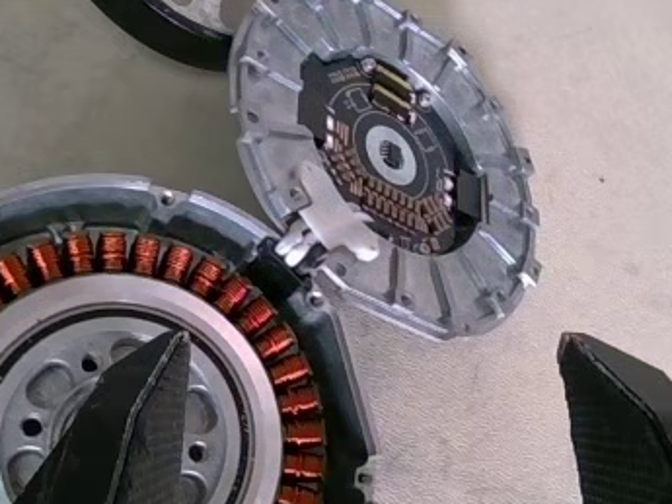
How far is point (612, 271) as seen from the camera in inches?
8.40

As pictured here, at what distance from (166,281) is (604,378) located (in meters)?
0.078

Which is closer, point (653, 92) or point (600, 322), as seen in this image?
point (600, 322)

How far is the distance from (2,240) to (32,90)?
49 millimetres

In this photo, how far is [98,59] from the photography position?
175 millimetres

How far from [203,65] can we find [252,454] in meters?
0.091

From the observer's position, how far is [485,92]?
20.9cm

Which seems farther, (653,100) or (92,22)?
(653,100)

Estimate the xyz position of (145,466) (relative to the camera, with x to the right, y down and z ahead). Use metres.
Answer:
(-0.020, 0.023, 0.081)

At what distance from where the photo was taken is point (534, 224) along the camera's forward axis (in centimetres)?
19.6

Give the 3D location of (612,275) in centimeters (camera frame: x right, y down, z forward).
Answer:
(7.5, 0.6, 21.3)

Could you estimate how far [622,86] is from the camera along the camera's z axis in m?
0.243

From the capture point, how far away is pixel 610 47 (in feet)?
0.811

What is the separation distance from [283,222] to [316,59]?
51 mm

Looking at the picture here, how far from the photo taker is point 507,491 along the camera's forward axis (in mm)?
177

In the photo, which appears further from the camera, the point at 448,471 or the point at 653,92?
the point at 653,92

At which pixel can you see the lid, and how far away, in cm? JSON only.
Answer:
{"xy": [384, 180], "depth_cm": 17.5}

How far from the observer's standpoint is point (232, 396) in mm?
135
